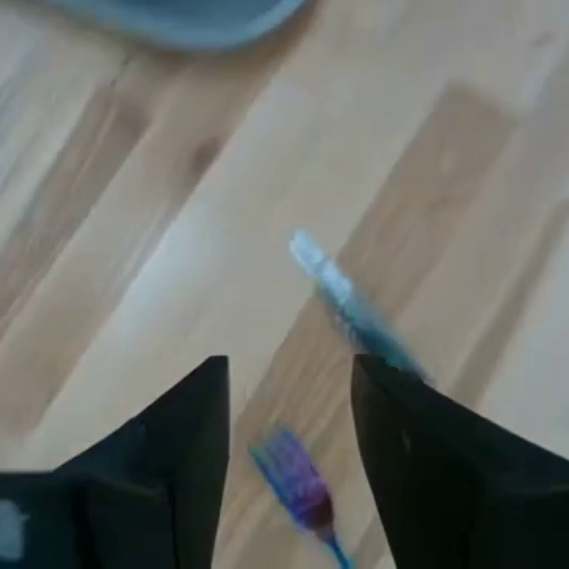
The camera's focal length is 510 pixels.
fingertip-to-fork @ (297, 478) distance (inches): 7
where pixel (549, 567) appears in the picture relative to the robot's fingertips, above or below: below
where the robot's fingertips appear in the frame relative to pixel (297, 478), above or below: above
